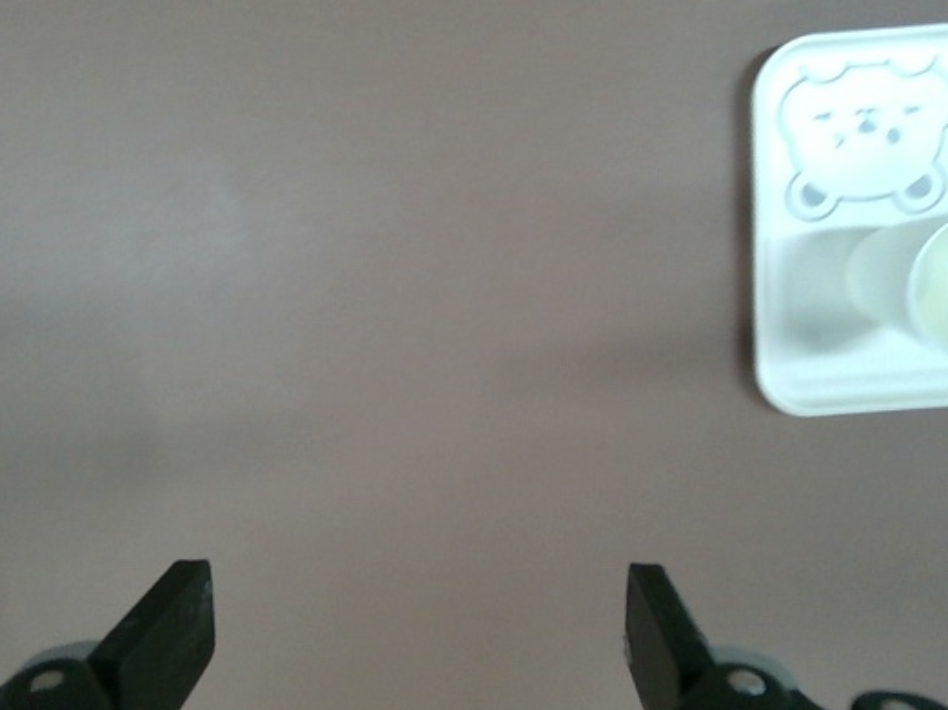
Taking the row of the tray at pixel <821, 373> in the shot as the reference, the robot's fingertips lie below it.
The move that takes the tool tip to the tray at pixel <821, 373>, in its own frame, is 231 mm right, 15 mm up and 271 mm forward.
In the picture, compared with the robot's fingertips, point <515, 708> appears lower.
